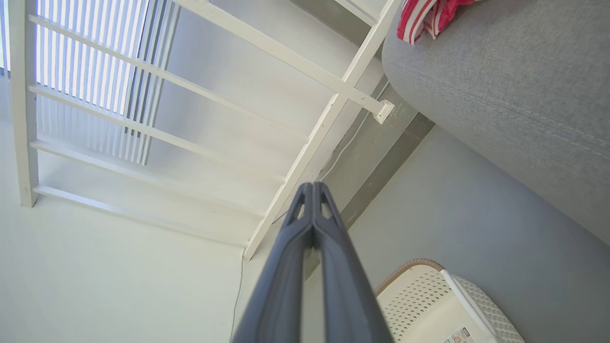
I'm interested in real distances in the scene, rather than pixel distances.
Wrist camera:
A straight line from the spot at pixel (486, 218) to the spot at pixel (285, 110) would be 79.0 cm long.
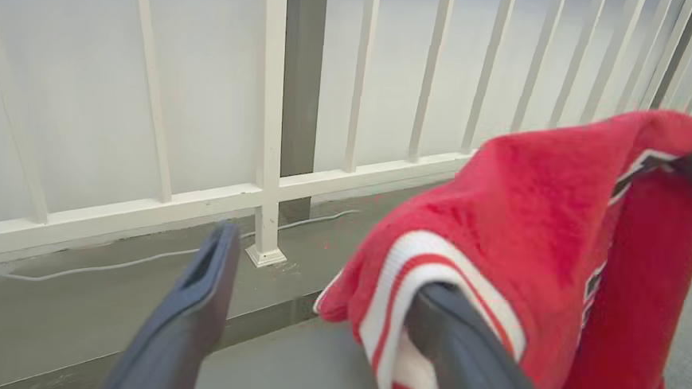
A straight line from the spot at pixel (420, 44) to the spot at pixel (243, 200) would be 69.9 cm long.
